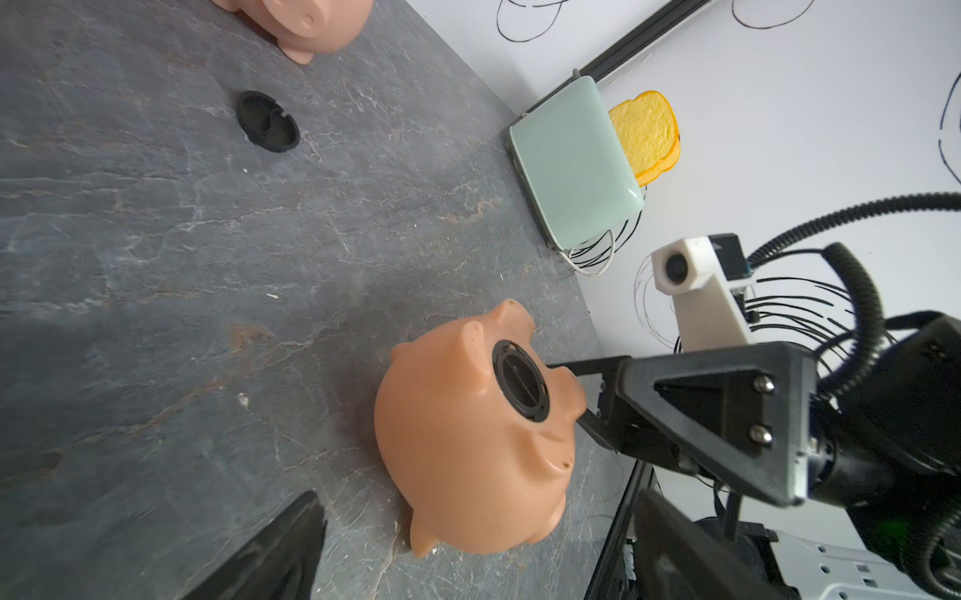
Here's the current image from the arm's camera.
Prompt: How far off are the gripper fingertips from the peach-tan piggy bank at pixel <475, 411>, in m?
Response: 0.046 metres

